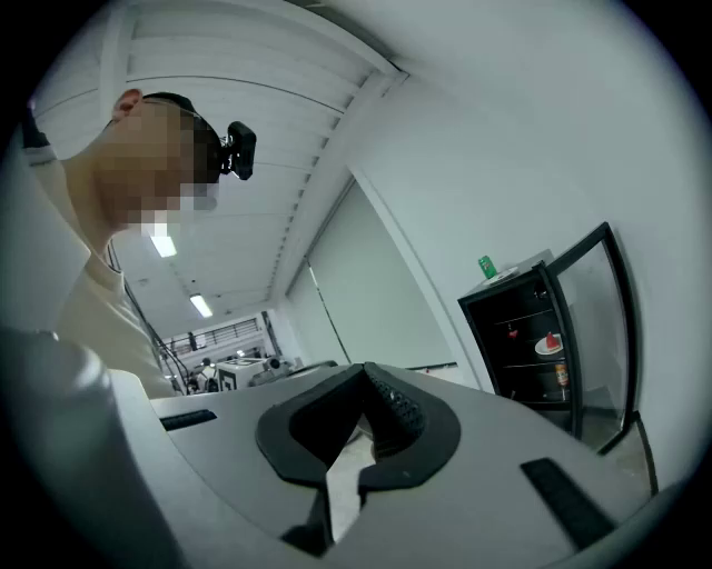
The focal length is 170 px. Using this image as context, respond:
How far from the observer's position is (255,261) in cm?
272.7

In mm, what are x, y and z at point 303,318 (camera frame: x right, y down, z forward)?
(-1287, 754, 3512)

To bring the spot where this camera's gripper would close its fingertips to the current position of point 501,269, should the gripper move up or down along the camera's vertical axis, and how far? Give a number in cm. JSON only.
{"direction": "up", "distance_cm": 13.3}

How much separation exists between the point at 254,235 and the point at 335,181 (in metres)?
1.450

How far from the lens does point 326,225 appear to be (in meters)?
2.183

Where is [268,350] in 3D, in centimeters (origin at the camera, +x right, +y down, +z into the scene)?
(-274.7, 196.3, 438.6)

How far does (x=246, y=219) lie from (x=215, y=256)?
86.1 centimetres

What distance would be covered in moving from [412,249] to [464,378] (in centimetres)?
104.3

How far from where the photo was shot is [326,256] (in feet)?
7.662

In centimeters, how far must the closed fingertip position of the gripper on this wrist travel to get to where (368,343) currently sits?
204.9

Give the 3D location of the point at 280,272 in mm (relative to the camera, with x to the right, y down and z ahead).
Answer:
(-1615, -218, 3147)

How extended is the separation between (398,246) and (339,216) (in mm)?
1035

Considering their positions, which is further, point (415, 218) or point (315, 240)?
point (315, 240)

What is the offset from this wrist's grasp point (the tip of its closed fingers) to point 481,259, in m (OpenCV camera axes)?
(0.607, -0.176, 0.641)

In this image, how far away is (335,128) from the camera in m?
1.336

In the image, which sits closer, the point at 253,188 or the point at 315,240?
the point at 253,188

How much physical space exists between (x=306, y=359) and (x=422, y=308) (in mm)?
3460

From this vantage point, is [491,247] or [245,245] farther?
[245,245]

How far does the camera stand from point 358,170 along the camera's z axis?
1.366m

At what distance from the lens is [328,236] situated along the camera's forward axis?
2200mm

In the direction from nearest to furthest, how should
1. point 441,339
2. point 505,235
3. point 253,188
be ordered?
point 505,235 → point 441,339 → point 253,188

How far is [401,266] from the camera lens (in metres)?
1.466

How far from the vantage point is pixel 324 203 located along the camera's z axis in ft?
6.335

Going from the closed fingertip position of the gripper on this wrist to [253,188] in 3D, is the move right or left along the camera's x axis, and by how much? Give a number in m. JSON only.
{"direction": "left", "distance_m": 1.220}

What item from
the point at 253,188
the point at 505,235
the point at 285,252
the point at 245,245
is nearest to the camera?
the point at 505,235

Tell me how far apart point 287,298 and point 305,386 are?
4364 mm

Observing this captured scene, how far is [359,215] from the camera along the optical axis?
170.2 cm
